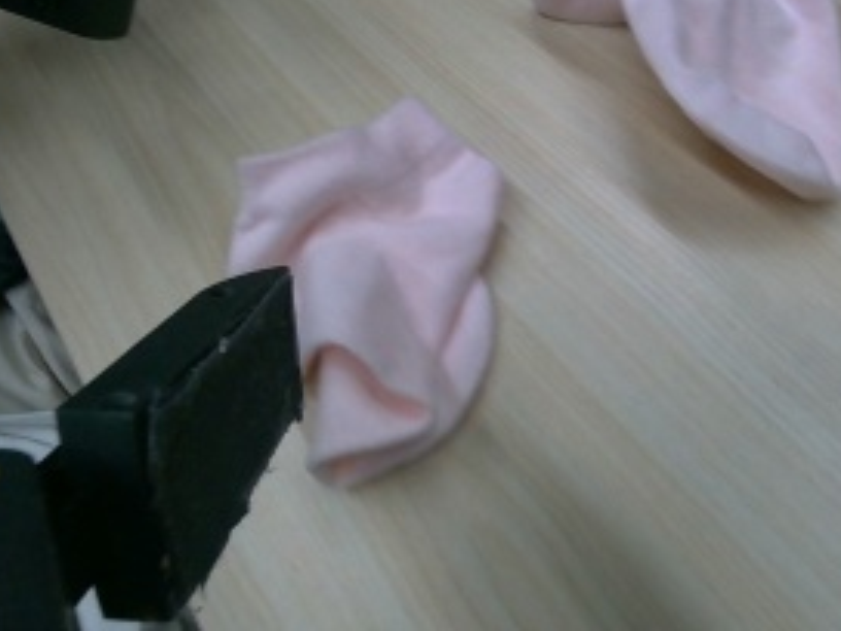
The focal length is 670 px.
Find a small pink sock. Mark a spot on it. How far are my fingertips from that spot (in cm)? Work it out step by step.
Where the fingertips would meet: pixel (568, 298), depth ≈ 11.2 cm
Small pink sock: pixel (369, 211), depth ≈ 19.2 cm
Forward = object depth − fingertip depth = 19.2 − 11.2 = 8.0 cm
Right of the fingertips ≈ -5.0 cm
Down from the fingertips ≈ -2.0 cm
Straight-line distance = √(forward² + right² + down²) = √(8.0² + (-5.0)² + (-2.0)²) = 9.6 cm
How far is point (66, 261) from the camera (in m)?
0.216
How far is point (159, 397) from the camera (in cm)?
6.2
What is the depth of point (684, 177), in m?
0.206
